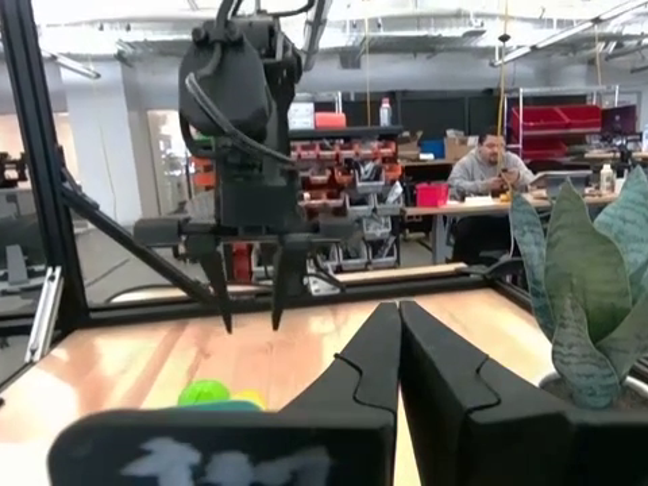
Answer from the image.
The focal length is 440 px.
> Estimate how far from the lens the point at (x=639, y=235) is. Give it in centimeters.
The camera is 32.6 centimeters from the point at (x=639, y=235).
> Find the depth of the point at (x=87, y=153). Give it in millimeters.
The point at (x=87, y=153) sits about 5210 millimeters away.
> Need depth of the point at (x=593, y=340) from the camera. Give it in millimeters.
It's roughly 290 millimeters from the lens.
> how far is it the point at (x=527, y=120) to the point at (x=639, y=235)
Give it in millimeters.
Looks like 5050 millimeters.
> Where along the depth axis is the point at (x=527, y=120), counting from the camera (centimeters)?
I'd say 473.4 centimeters.
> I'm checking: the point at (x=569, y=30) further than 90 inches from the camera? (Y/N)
Y
